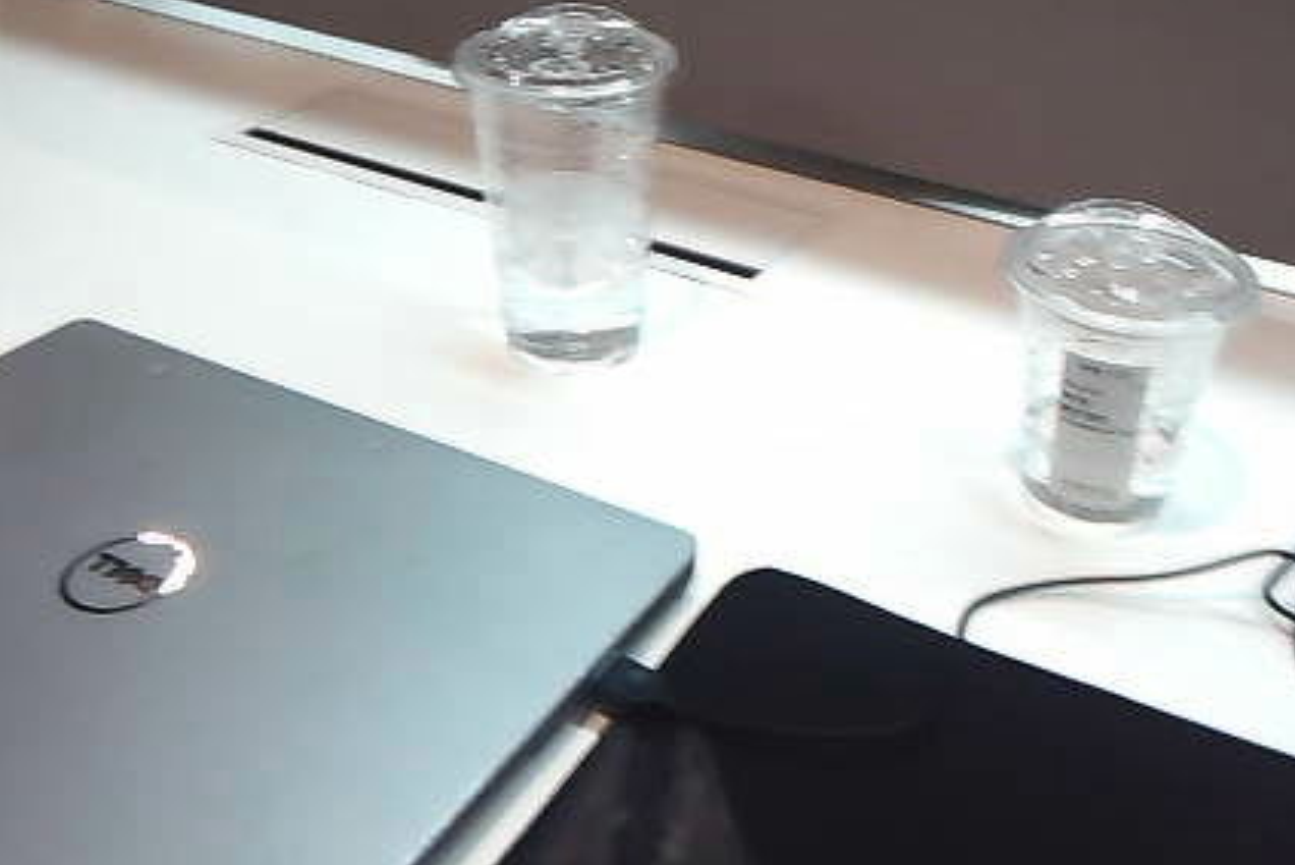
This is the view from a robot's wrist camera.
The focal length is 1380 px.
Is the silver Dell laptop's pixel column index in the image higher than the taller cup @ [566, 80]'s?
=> no
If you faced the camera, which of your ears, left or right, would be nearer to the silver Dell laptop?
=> right
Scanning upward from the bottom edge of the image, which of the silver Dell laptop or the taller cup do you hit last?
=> the taller cup
